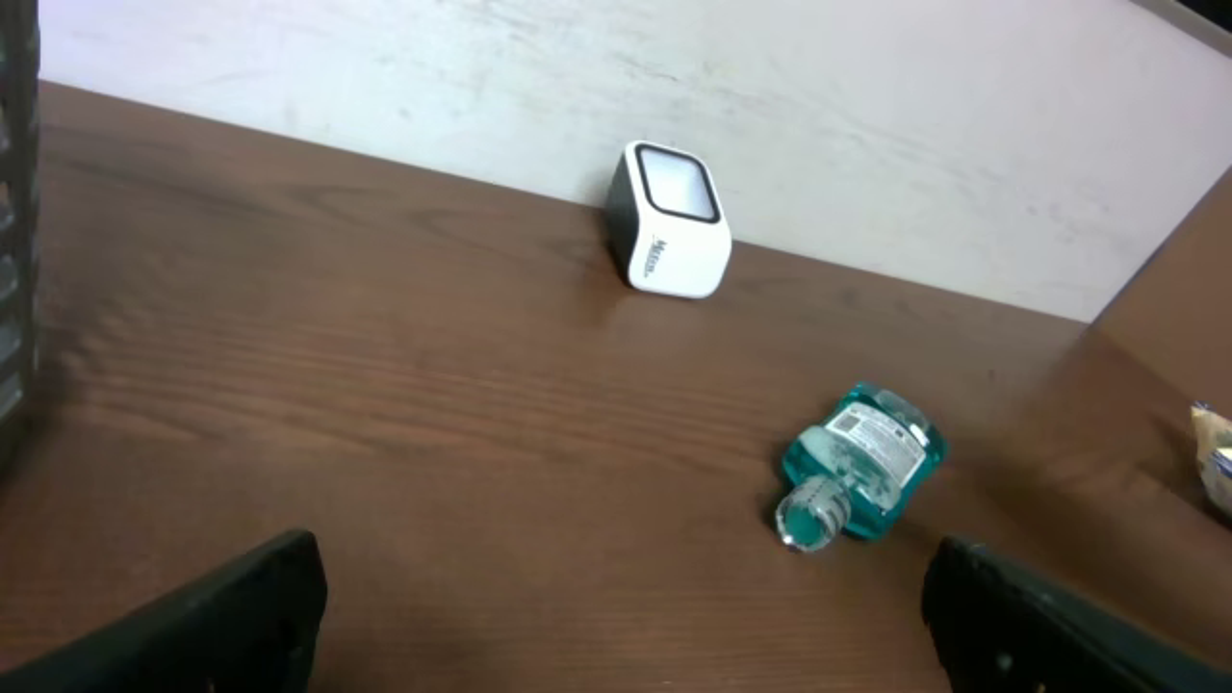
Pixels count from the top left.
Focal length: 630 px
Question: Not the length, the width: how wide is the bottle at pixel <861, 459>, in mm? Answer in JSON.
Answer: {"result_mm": 68}

